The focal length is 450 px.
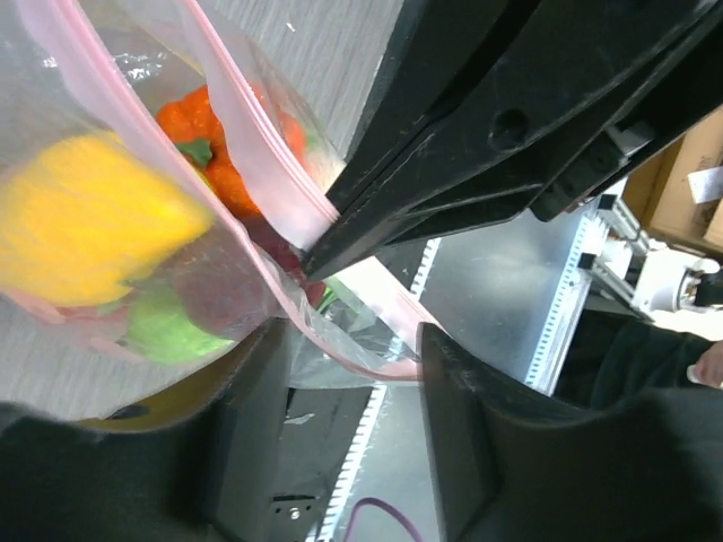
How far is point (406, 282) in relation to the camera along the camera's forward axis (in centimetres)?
50.8

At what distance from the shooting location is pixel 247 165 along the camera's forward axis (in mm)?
134

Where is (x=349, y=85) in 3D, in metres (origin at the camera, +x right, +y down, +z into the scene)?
(-0.012, -0.174, 0.409)

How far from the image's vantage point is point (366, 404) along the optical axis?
50.9 cm

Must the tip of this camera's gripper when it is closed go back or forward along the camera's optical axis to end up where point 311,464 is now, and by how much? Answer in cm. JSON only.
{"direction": "forward", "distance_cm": 32.3}

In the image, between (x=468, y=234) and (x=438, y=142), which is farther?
(x=468, y=234)

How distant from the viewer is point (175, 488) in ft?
0.191

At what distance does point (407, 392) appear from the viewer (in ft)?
1.814

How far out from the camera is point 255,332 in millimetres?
131

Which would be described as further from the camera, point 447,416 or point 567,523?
point 447,416

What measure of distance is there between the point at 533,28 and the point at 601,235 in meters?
0.836

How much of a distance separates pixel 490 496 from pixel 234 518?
4.9cm

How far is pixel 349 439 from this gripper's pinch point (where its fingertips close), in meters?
0.393

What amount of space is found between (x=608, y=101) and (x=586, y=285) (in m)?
0.823

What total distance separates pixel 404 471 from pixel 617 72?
0.589m

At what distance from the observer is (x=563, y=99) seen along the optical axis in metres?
0.087

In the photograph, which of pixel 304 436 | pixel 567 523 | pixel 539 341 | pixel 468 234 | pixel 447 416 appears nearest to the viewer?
pixel 567 523

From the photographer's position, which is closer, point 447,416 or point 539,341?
point 447,416

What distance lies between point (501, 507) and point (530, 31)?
3.43 inches

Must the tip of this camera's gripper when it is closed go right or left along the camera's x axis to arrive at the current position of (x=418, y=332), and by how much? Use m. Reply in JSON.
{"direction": "right", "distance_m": 0.023}

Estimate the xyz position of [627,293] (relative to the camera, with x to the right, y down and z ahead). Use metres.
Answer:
(0.560, 0.041, 0.929)

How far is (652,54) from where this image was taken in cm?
7.4

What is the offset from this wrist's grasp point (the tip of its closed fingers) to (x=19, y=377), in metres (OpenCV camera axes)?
(-0.223, 0.051, 0.140)

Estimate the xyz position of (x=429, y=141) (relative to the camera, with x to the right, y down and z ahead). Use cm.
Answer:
(1.7, -3.3, 11.1)

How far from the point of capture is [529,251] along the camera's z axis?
67.2 centimetres

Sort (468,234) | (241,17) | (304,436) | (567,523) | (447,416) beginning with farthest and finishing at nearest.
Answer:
(468,234) → (304,436) → (241,17) → (447,416) → (567,523)

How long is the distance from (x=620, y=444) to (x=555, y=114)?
0.069m
